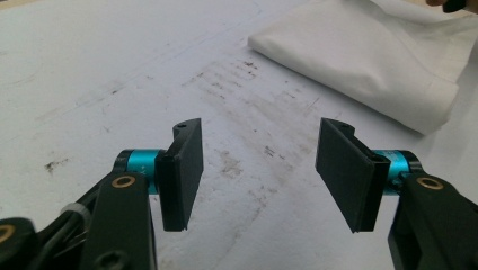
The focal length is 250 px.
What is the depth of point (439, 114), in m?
0.181
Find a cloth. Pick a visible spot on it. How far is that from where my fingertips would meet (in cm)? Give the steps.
Where the fingertips would meet: pixel (259, 151), depth ~ 11.4 cm
Cloth: pixel (390, 59), depth ~ 21.7 cm
Forward = object depth - fingertip depth = 21.7 - 11.4 = 10.3 cm
Right of the fingertips ~ 12.5 cm
Down from the fingertips ~ -7.5 cm
Straight-line distance = sqrt(forward**2 + right**2 + down**2) = sqrt(10.3**2 + 12.5**2 + (-7.5)**2) = 17.8 cm
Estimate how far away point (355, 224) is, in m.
0.081
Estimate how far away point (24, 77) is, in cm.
21.0
